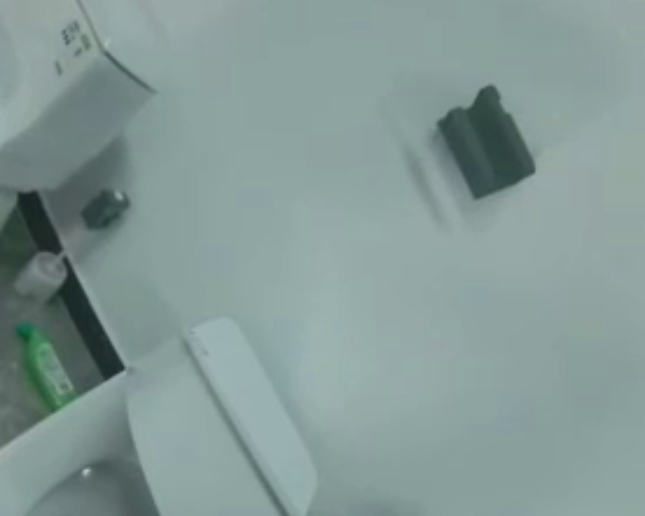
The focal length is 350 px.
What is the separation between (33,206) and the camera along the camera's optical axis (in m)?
0.870

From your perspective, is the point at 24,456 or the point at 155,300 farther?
the point at 155,300

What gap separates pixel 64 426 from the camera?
25.2cm

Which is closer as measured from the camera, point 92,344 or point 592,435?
point 592,435

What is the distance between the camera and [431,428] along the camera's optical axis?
2.276ft

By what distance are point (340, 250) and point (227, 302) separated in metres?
0.269

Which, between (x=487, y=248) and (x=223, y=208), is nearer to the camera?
(x=487, y=248)

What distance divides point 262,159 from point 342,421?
0.592m

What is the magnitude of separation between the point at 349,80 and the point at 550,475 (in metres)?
0.958

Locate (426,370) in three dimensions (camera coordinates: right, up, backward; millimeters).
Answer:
(222, -222, -701)

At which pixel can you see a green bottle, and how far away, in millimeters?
[45,367], 649 millimeters

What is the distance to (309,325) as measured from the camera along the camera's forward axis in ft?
2.434

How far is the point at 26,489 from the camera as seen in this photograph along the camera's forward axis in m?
0.184

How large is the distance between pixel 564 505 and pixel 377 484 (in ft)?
1.588

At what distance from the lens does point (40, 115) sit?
19.39 inches

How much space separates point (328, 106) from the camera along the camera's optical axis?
0.748m

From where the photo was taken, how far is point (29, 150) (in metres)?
0.527

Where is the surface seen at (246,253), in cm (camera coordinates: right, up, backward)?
(-16.1, 1.4, -76.7)
